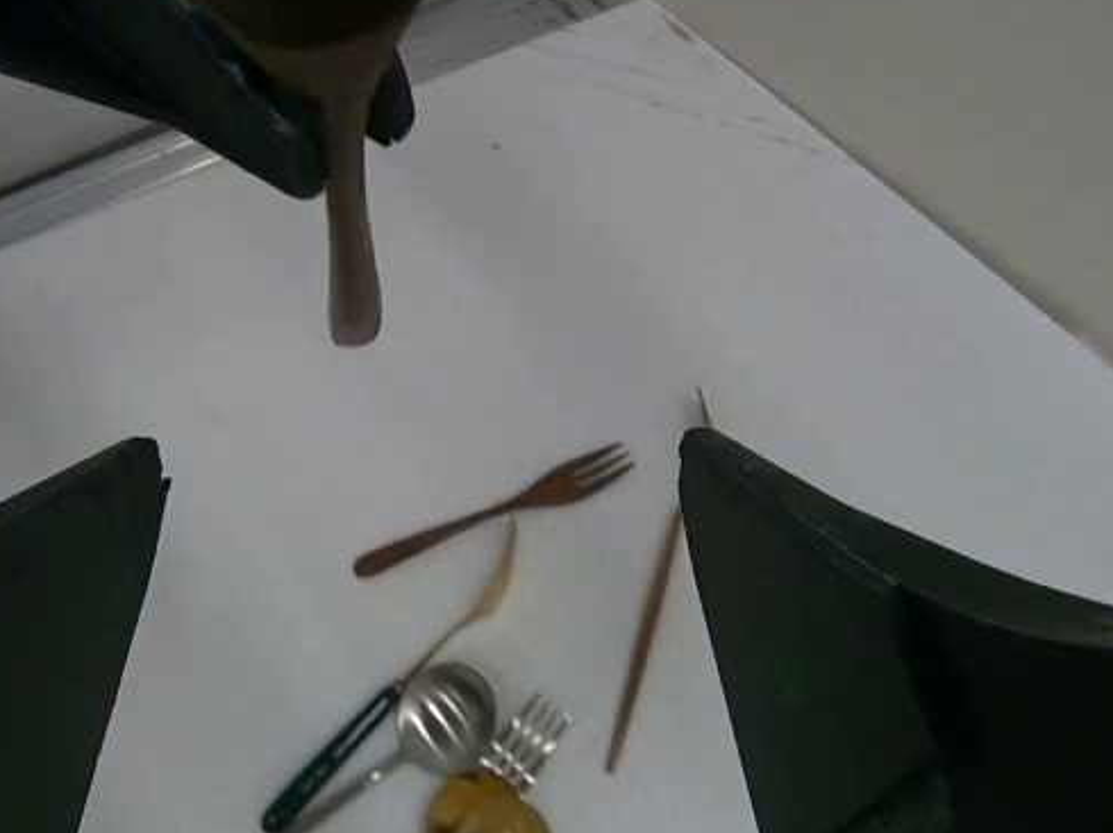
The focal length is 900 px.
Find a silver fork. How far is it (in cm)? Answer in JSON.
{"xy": [525, 741], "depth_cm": 42.3}
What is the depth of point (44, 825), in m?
0.104
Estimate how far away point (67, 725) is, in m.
0.110
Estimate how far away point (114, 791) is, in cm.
41.6
